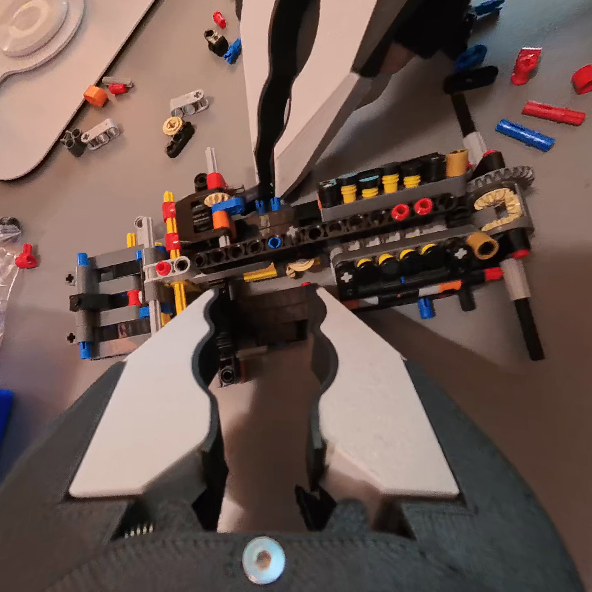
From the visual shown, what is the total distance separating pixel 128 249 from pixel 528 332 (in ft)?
0.605

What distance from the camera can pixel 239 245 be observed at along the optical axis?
0.462ft

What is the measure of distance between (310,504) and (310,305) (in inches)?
3.24

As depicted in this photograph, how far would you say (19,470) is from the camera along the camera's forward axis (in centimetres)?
5.8

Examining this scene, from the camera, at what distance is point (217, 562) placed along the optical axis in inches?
1.76

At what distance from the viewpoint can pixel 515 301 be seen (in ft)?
0.460

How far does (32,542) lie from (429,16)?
0.181m

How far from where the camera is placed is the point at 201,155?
201 mm

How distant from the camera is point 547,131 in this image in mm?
172

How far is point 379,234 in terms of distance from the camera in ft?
0.469

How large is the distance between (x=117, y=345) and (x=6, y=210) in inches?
5.56

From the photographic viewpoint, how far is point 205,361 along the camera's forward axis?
9.7 centimetres

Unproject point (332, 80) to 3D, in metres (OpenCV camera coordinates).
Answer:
(0.012, -0.076, 0.130)

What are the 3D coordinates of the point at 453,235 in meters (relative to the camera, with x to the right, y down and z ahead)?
(0.058, -0.022, 0.136)

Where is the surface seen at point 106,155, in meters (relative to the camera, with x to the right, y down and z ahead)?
(-0.122, -0.088, 0.214)

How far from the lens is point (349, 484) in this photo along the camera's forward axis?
6.5 centimetres
